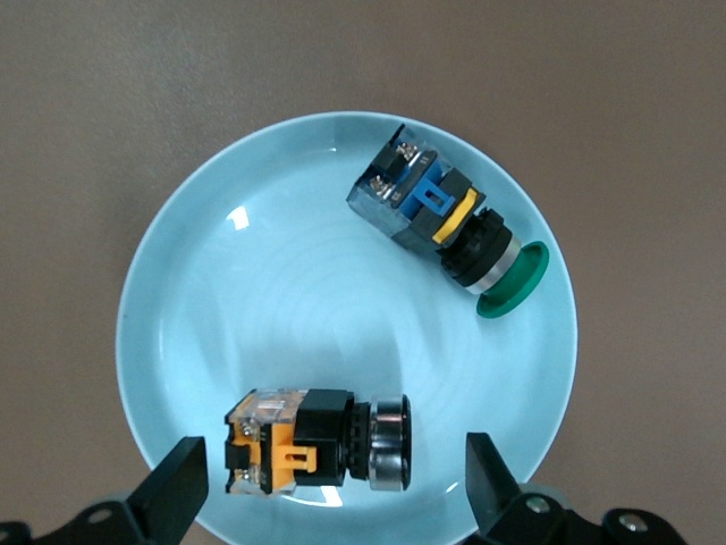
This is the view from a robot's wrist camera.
1. Are the gripper and the light blue plate at pixel (x=284, y=284) aligned to within 0.03 metres? Return a boolean.
False
2. What is the depth gap between the gripper fingertips and the green cap at pixel (x=516, y=282), along the approach direction only? Use a full sentence.
The remaining forward travel before the fingers are even with the green cap at pixel (x=516, y=282) is 0.014 metres.
3. Looking at the wrist camera feed, what's the up/down separation between the orange switch at pixel (x=306, y=443) and the gripper's pointing line? Use a full sentence.
In the gripper's frame, the orange switch at pixel (x=306, y=443) sits relative to its pointing line, up or down, at 0.004 metres up.
